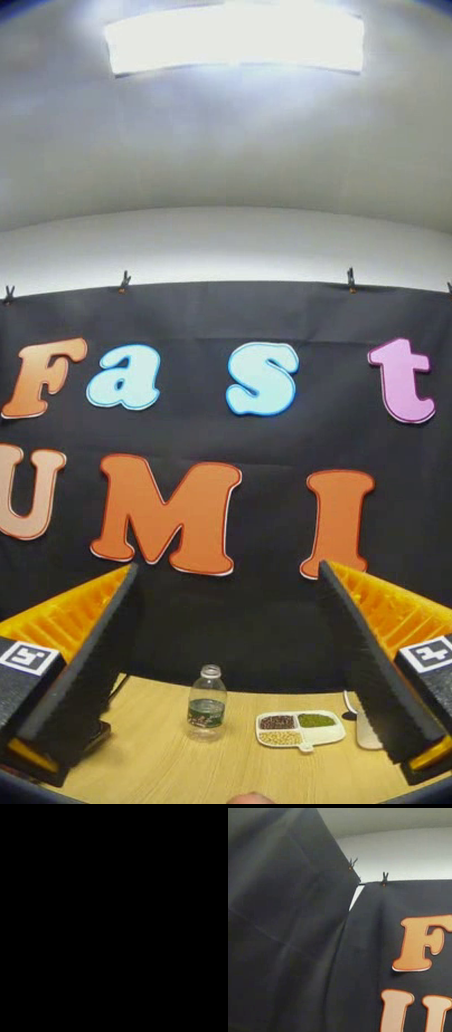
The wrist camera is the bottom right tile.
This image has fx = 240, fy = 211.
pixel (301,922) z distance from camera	117.2 cm
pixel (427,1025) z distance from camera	76.7 cm
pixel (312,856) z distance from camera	130.4 cm
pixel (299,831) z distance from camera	121.2 cm
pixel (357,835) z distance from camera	403.1 cm
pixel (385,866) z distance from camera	312.6 cm
